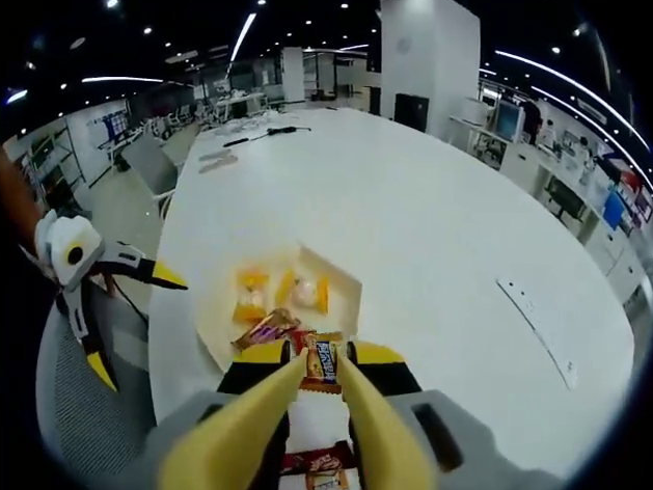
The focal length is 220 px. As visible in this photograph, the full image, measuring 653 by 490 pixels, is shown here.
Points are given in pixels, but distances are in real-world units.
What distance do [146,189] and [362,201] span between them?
1165 mm

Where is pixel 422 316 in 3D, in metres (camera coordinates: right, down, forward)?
(0.134, 0.099, 0.275)

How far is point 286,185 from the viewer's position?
539 mm

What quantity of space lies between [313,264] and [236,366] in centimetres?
24.6

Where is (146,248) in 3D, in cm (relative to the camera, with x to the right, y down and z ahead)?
(-175.9, 3.2, 161.8)

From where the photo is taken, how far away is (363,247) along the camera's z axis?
373mm

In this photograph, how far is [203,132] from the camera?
1.202 meters

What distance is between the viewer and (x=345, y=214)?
44.2 centimetres

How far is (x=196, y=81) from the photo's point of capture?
415.8cm

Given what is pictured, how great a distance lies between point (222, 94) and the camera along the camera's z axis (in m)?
4.658

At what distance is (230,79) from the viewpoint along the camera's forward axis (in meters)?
4.462

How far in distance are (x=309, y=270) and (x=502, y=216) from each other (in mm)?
538

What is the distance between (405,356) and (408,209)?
323mm

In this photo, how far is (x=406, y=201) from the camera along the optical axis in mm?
481

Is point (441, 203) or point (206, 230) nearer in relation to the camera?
point (206, 230)

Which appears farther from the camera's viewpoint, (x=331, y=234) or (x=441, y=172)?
(x=441, y=172)

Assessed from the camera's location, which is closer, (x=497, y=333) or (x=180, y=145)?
(x=497, y=333)
